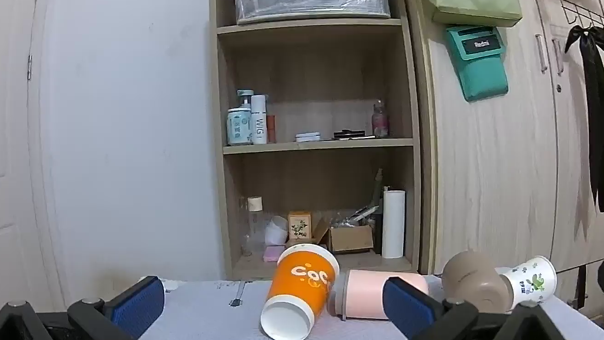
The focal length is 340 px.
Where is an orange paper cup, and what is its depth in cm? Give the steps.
Position in the image: (300, 291)
Opposite edges: (271, 283), (326, 305)
Size in pixels = sqrt((326 - 271)^2 + (305 - 283)^2) = 59 px
Actual size: about 7.3 cm
Distance from the camera = focal length * actual size / size in pixels = 340 * 7.3 / 59 = 42.1 cm
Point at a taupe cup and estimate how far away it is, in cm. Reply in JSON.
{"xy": [474, 284], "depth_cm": 33.5}
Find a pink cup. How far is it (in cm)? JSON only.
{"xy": [362, 293], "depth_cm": 40.1}
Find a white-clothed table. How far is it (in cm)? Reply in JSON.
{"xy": [211, 339], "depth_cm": 38.8}
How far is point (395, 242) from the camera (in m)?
0.87
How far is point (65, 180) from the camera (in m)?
1.25
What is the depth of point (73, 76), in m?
1.18
